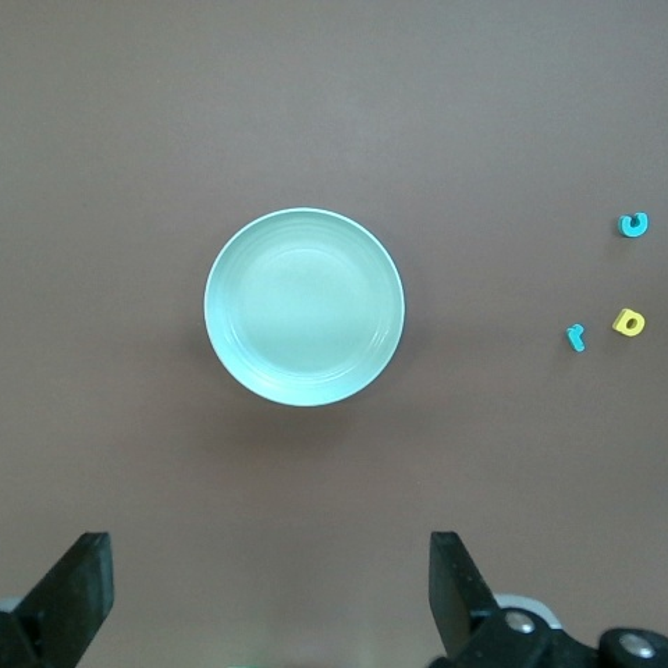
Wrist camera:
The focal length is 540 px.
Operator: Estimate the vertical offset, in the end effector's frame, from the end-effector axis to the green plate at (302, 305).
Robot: 6.3 centimeters up
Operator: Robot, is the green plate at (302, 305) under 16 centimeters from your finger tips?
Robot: nope
